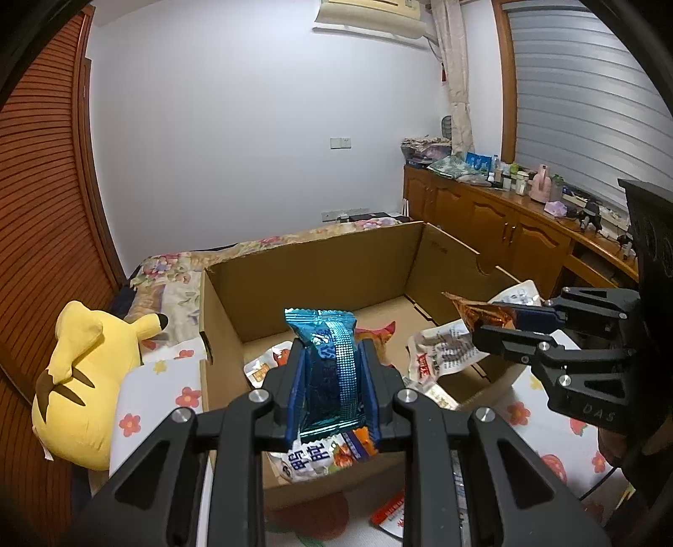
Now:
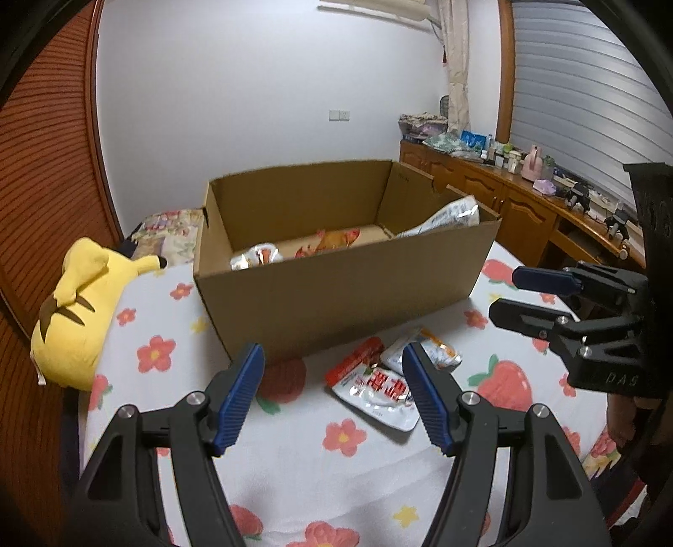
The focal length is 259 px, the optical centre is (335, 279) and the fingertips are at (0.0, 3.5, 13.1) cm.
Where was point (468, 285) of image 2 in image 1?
[512, 376]
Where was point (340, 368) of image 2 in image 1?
[386, 507]
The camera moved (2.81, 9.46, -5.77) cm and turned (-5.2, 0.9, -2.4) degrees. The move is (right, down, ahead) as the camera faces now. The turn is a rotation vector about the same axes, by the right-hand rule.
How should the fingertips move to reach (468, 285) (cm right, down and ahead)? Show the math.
Same point in image 1: (512, 376)
Lens distortion: too large to triangulate
Depth ≈ 29.7 cm
Right of the camera ≈ 16.9 cm
Down from the camera ≈ 0.7 cm
From the fingertips = (right, down, depth) − fingertips = (16.9, 0.7, 29.7) − (0.0, 3.5, 13.1) = (16.9, -2.8, 16.6) cm
Between the fingers? no
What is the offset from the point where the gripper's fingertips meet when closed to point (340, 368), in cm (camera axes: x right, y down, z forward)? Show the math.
Same point in image 1: (386, 507)
Lens distortion: too large to triangulate
Depth ≈ 22.2 cm
Right of the camera ≈ 0.4 cm
Down from the camera ≈ 8.0 cm
From the fingertips = (right, down, depth) − fingertips = (0.4, 8.0, 22.2) − (0.0, 3.5, 13.1) = (0.4, 4.5, 9.1) cm
Between the fingers? no
